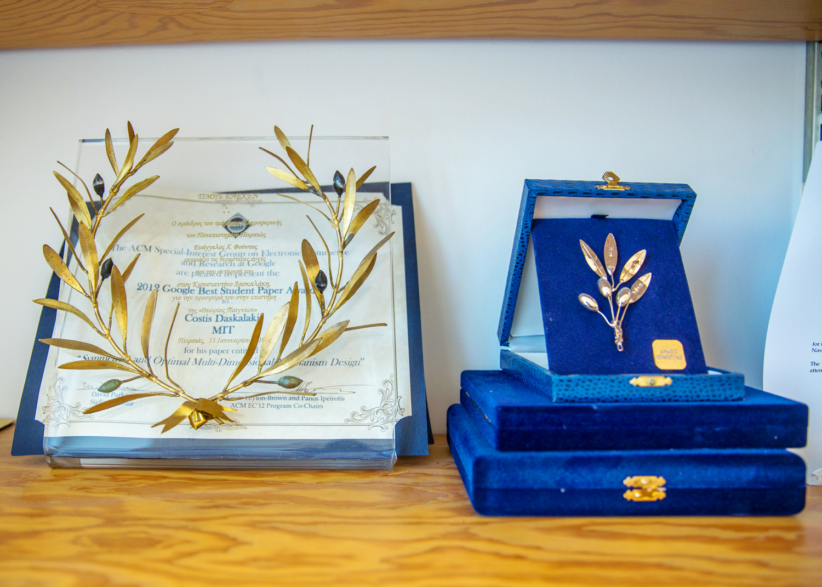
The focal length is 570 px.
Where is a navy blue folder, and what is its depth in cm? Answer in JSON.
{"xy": [406, 427], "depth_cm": 43.0}
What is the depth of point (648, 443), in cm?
34.9
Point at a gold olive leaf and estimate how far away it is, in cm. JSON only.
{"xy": [78, 346], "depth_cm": 40.8}
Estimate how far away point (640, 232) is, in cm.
42.5
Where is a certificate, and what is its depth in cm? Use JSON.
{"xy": [231, 324], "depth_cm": 43.8}
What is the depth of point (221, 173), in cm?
48.3
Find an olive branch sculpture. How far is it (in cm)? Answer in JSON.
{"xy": [274, 330], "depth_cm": 41.2}
